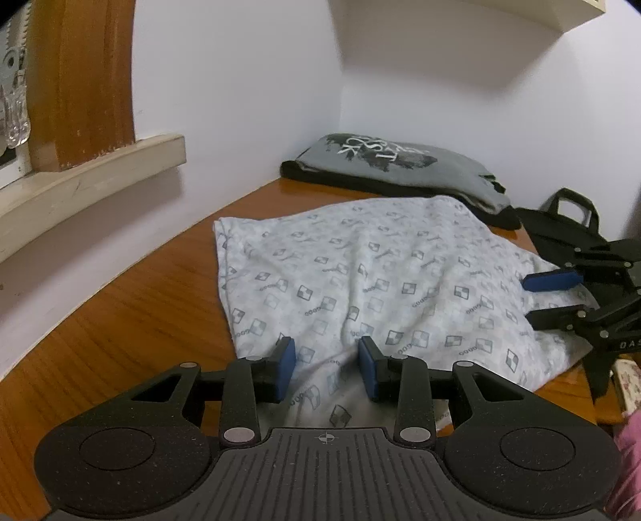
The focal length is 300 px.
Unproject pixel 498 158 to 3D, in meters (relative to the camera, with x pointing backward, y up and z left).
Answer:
(-0.594, 0.278, -0.410)

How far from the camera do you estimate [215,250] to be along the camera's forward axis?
28.1 cm

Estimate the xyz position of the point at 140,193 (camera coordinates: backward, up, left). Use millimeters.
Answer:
(-236, 77, 173)

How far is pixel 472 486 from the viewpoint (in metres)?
0.040

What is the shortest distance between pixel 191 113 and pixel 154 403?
0.299 m

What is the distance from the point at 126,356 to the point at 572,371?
1.090 feet

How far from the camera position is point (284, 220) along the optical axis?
28.1cm

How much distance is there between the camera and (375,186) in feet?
1.456

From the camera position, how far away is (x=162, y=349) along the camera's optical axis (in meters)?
0.175

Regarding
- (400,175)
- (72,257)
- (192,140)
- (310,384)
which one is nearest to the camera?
(310,384)

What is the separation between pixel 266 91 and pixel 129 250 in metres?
0.291

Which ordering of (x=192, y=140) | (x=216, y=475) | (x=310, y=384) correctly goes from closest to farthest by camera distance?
(x=216, y=475) → (x=310, y=384) → (x=192, y=140)

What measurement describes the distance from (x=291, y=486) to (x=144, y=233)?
0.283 meters

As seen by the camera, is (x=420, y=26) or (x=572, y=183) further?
(x=572, y=183)

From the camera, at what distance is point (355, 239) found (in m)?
0.241

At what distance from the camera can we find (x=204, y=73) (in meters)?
0.254

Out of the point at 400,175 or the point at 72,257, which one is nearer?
the point at 72,257

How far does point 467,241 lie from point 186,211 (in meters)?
0.292

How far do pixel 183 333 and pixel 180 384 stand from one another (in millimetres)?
123

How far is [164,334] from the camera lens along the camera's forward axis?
186 mm

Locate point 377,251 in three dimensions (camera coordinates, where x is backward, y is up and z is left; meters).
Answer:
(-0.228, 0.018, -0.039)

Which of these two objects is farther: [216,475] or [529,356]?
[529,356]

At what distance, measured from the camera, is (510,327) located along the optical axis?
0.538 feet
